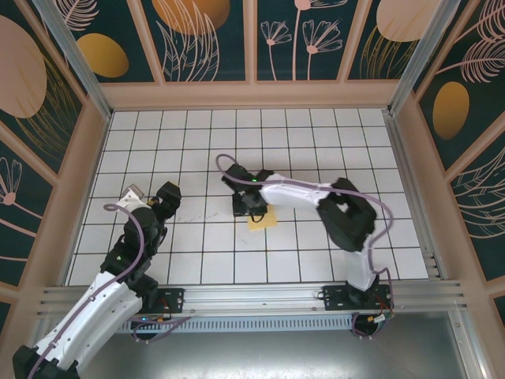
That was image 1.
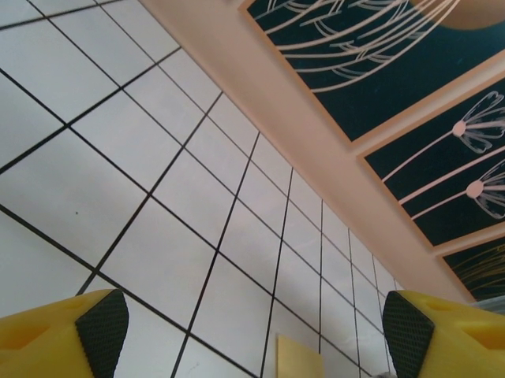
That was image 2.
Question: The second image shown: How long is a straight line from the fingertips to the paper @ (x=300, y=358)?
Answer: 334 millimeters

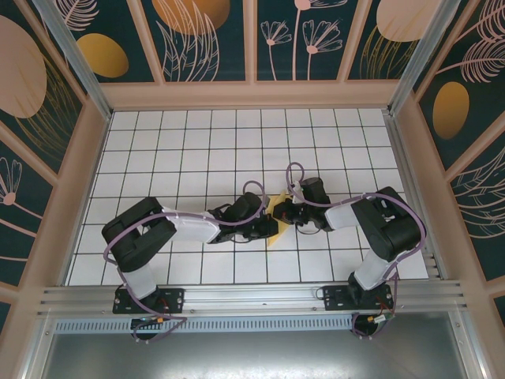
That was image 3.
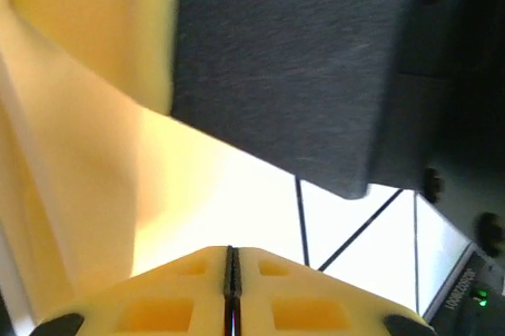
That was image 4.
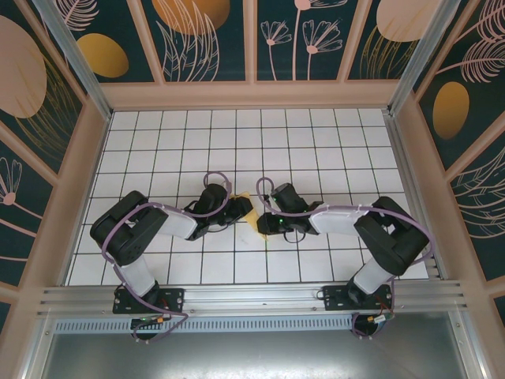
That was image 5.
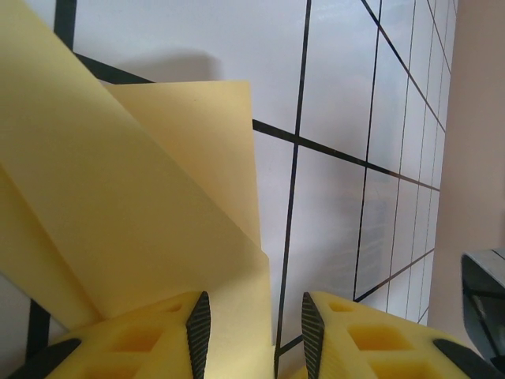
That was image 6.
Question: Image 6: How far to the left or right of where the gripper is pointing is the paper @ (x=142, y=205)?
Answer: 30 millimeters to the left

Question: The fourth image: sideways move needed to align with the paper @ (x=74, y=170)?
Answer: 35 millimeters to the left

